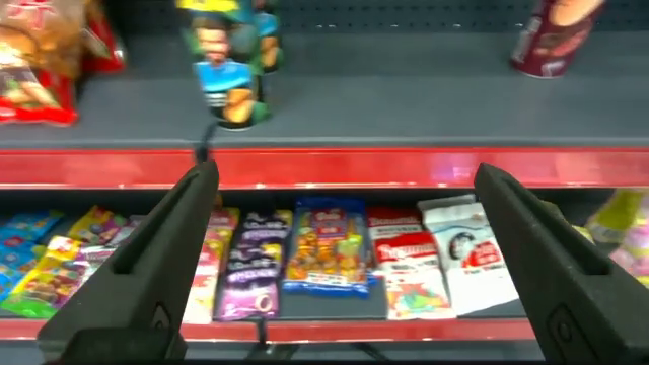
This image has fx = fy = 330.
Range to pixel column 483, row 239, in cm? 68.9 cm
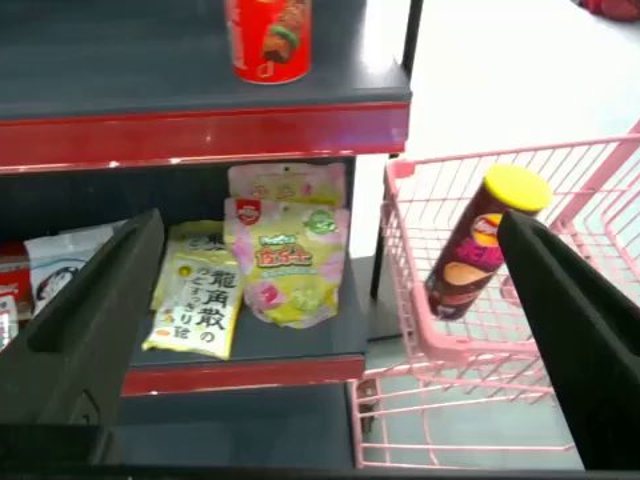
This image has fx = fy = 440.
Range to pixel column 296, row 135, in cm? 35.2 cm
